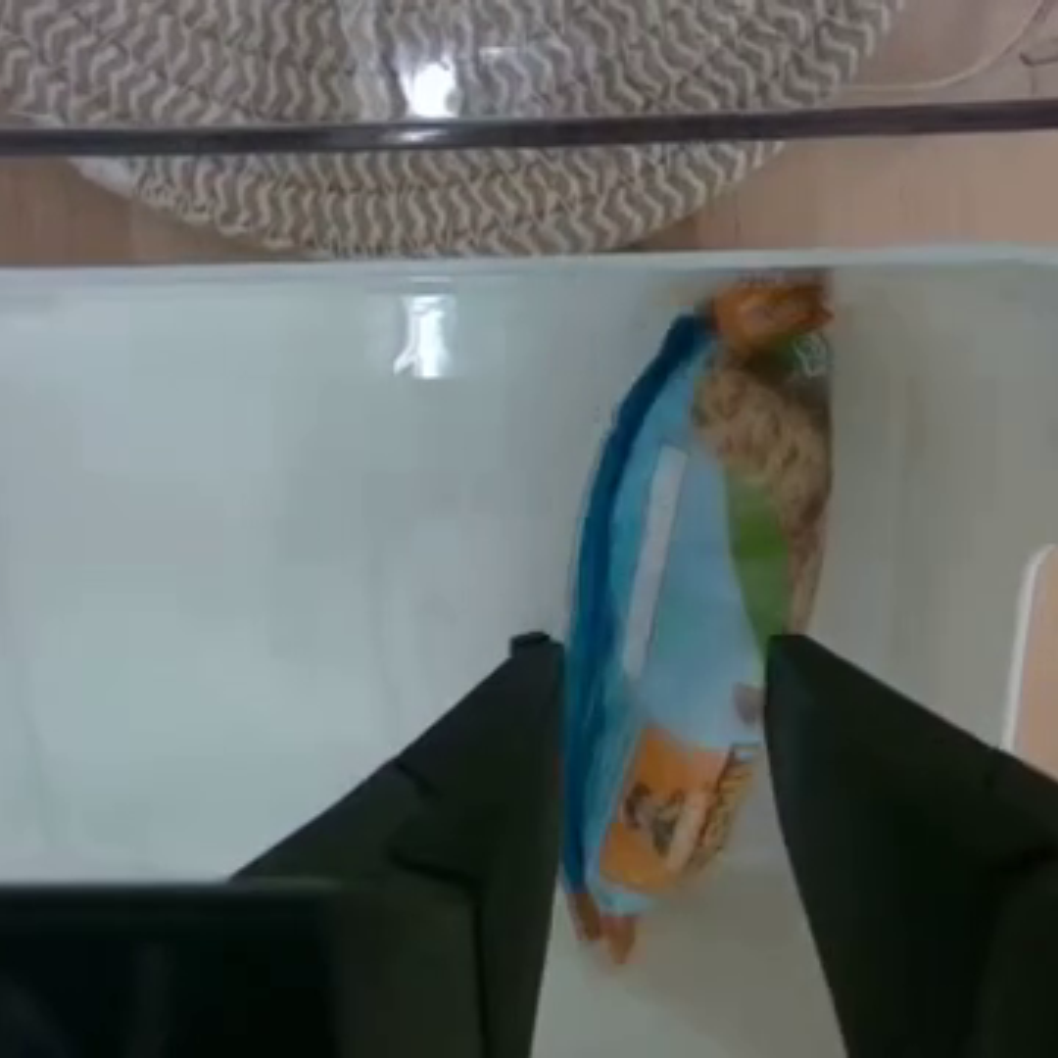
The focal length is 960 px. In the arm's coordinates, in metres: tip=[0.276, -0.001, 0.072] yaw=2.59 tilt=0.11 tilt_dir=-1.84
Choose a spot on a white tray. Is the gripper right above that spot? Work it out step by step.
White tray: pixel (101, 559)
Spot straight below the gripper: (666, 547)
Offset right in the image ≈ -0.107 m
Offset up in the image ≈ -0.009 m
Image right, in the arm's axes = (cos(yaw), sin(yaw)) = (cos(2.59), sin(2.59)) = (-0.852, 0.524)
Image up, in the arm's axes = (-sin(yaw), cos(yaw)) = (-0.524, -0.852)
Move = offset right * image right + offset up * image up = -0.107 * (-0.852, 0.524) + (-0.009) * (-0.524, -0.852) = (0.096, -0.048) m
New position = tip + move = (0.276, -0.001) + (0.096, -0.048) = (0.372, -0.049) m
Length of the move = sqrt(0.096^2 + (-0.048)^2) = 0.107 m
Lined up (within 0.02 m)? 0.107 >= 0.02, so no
